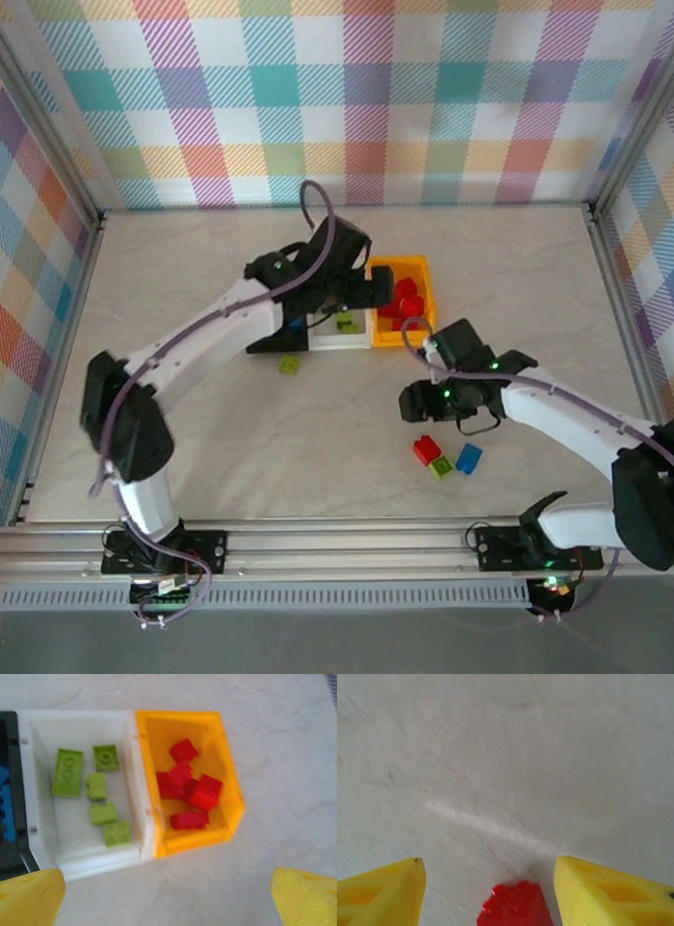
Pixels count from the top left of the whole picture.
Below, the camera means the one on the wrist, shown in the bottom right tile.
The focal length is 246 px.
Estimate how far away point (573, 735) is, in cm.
13.0
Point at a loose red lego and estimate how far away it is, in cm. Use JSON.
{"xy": [514, 910], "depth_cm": 13.2}
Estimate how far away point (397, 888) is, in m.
0.067
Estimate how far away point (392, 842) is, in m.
0.190
